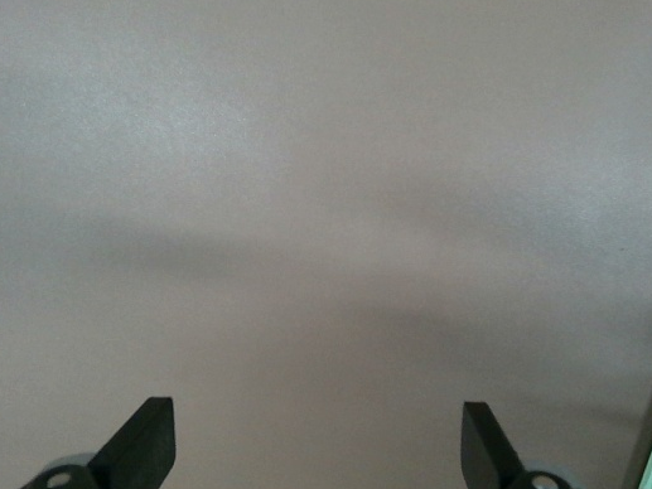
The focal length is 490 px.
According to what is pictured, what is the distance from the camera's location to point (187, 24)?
30.4 cm

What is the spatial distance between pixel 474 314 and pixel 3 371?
1.070ft

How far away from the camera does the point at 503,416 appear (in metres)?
0.340

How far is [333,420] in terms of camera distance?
0.344 m

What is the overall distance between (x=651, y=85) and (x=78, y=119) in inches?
14.39

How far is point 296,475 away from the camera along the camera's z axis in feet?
1.153

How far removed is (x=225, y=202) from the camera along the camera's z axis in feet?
1.054

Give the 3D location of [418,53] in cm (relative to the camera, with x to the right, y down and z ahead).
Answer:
(5.8, -12.0, 30.2)

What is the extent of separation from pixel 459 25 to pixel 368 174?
4.24 inches

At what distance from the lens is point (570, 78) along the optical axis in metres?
0.301

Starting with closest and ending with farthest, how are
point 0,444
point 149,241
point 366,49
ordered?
point 366,49 < point 149,241 < point 0,444

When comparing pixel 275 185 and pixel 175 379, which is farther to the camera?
pixel 175 379

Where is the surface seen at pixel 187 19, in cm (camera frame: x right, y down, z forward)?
(-8.5, -13.9, 30.4)

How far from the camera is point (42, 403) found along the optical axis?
1.141ft

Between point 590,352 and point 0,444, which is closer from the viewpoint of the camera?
point 590,352

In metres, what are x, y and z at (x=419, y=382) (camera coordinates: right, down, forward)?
(0.065, 0.096, 0.337)

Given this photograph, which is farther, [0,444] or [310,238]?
[0,444]

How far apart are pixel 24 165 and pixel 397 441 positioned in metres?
0.312

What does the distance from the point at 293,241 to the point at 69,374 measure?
0.181 meters

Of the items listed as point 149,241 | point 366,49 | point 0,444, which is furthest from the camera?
point 0,444

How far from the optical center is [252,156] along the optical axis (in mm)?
316

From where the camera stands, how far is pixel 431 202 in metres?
0.317

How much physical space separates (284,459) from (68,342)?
0.557ft
